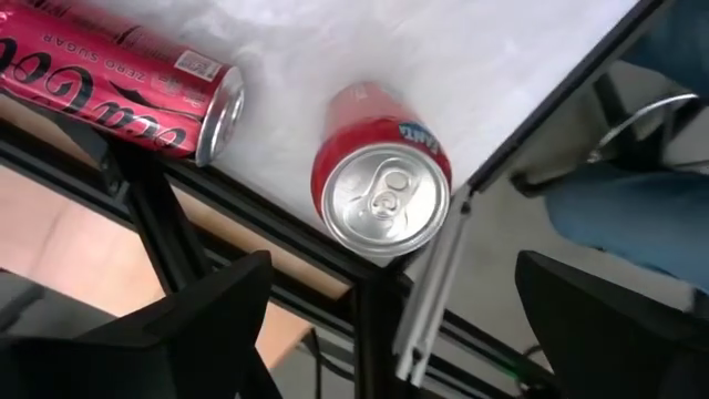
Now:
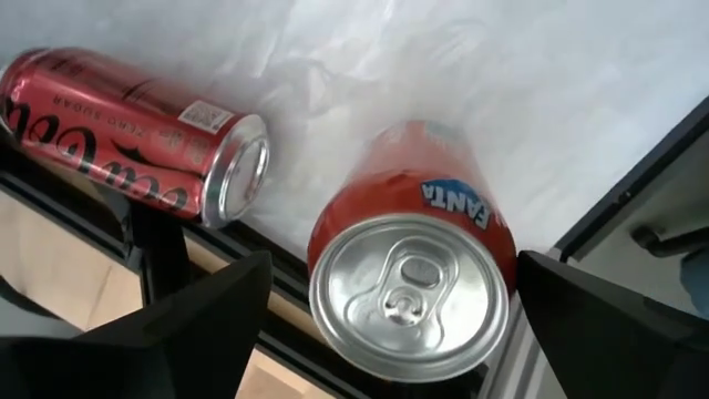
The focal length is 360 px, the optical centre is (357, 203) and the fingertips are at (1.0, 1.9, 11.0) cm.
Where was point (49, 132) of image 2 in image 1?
[39, 69]
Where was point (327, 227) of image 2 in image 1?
[333, 154]
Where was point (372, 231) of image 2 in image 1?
[366, 155]
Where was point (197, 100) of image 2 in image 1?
[187, 50]
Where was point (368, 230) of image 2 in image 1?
[363, 154]
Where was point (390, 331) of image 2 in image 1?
[373, 224]
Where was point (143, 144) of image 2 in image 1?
[143, 87]
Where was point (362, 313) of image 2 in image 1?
[355, 212]
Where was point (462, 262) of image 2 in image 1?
[423, 173]
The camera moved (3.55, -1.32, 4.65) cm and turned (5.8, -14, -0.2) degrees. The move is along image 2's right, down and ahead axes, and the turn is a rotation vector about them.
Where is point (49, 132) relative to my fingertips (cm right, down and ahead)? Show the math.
Match in image 1: (39, 69)
Lens distortion: small
Without the rotation = (39, 69) rotated by (-5.8, 14, 0.2) degrees = (176, 125)
Disparity in x = 176 − 49 = 127 px
Pixels from centre = 176 − 357 = -181 px
Depth = (focal length × move right − pixels from centre × move ahead) / disparity = (360 × 3.55 − (-181) × 4.65) / 127 = (1278 − (-841.65)) / 127 = 2119.65 / 127 = 16.7 cm
Right of the camera ≈ -14.5 cm
Down from the camera ≈ -3.3 cm
Offset = (right, down, depth) − fingertips = (-14.5, -3.3, 16.7) − (1.0, 1.9, 11.0) = (-15.5, -5.2, 5.7) cm
Between the fingers? no
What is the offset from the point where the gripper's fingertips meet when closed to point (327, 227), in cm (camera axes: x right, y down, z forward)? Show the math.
Match in image 1: (333, 154)
Lens distortion: small
Without the rotation = (333, 154) rotated by (-5.8, 14, 0.2) degrees = (422, 191)
Disparity in x = 422 − 327 = 95 px
Pixels from centre = 422 − 357 = 65 px
Depth = (focal length × move right − pixels from centre × move ahead) / disparity = (360 × 3.55 − 65 × 4.65) / 95 = (1278 − 302.25) / 95 = 975.75 / 95 = 10.3 cm
Right of the camera = (x − centre x) × depth / focal length = (327 − 357) × 10.3 / 360 = -0.9 cm
Down from the camera = (y − centre y) × depth / focal length = (227 − 203) × 10.3 / 360 = 0.7 cm
Offset = (right, down, depth) − fingertips = (-0.9, 0.7, 10.3) − (1.0, 1.9, 11.0) = (-1.9, -1.2, -0.7) cm
Between the fingers? maybe
